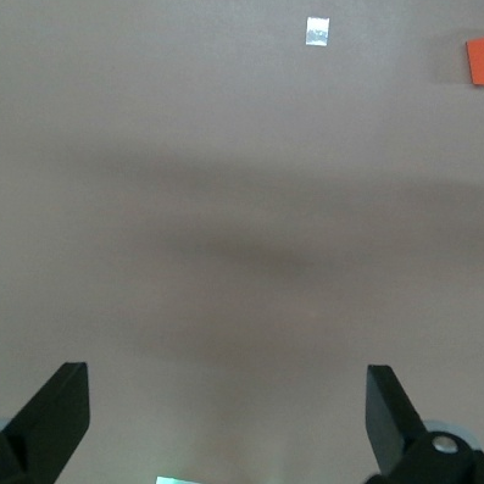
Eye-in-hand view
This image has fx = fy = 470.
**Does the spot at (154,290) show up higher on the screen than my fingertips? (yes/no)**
yes

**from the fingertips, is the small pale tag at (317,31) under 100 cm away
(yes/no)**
yes

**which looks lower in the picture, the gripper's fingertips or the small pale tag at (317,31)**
the gripper's fingertips

